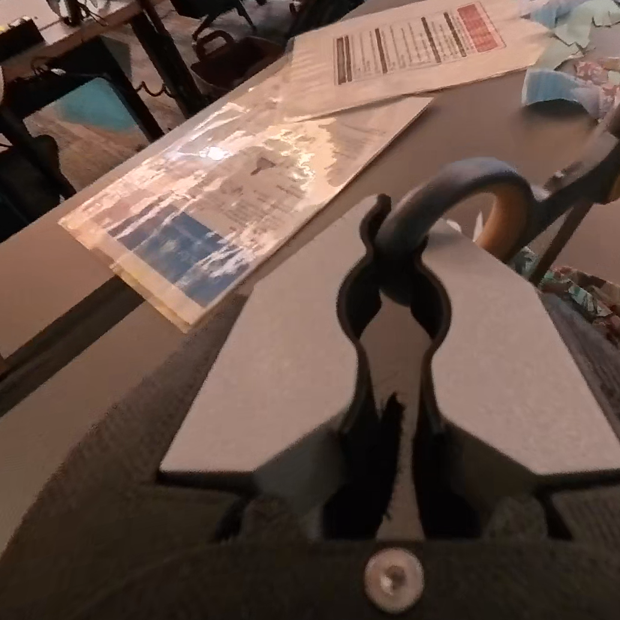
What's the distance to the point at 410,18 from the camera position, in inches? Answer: The camera is 21 in from the point at 410,18.
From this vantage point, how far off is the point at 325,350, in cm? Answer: About 9 cm.
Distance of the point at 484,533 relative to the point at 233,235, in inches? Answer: I'd say 14 in.
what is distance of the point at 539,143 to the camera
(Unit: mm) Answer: 339 mm, roughly.
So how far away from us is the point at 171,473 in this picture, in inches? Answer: About 3 in.
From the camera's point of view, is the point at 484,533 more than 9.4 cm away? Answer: Nope
